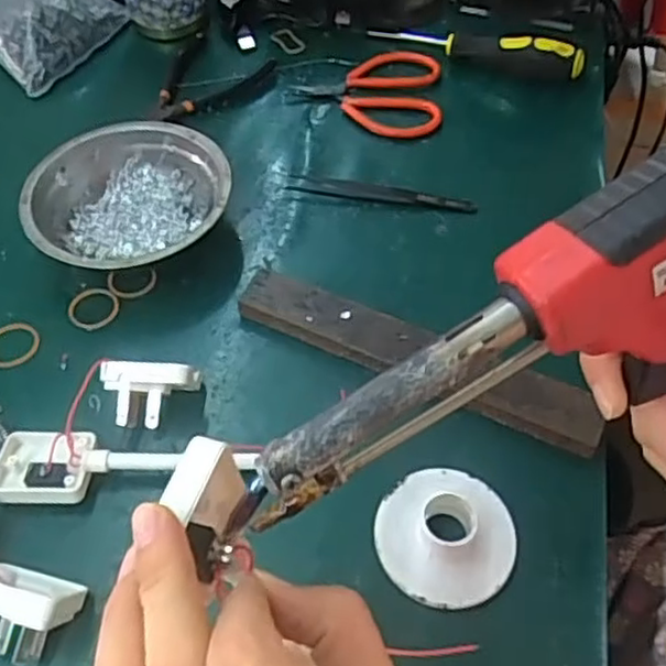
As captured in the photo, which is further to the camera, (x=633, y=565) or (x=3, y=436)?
(x=633, y=565)

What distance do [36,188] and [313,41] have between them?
10.14 inches

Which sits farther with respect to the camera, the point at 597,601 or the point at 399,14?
the point at 399,14

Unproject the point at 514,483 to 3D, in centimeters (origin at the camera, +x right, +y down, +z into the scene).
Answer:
(9.0, 7.4, 38.1)

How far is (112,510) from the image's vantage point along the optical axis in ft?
1.247

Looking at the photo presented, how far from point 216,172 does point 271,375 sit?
141 mm

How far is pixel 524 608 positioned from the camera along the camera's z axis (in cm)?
35.2

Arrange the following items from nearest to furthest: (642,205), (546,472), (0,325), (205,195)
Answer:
(642,205) < (546,472) < (0,325) < (205,195)

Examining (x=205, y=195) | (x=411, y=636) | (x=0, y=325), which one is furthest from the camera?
(x=205, y=195)

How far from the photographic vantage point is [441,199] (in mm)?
489

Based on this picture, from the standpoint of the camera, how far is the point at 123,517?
378 mm

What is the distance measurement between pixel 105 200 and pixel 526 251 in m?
0.349

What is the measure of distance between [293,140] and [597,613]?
0.353 m

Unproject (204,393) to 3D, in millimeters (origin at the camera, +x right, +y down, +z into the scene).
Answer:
(-72, 33, 417)

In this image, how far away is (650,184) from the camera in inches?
8.11

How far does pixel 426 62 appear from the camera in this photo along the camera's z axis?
56.0 cm

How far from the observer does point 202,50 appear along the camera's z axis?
0.580 metres

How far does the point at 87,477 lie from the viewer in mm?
373

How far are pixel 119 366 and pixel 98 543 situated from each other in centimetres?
8.6

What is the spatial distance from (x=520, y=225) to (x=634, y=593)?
252mm

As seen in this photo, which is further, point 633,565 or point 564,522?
point 633,565

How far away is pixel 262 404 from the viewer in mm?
411

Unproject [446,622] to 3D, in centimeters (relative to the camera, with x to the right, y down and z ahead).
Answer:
(5.0, 12.9, 34.8)
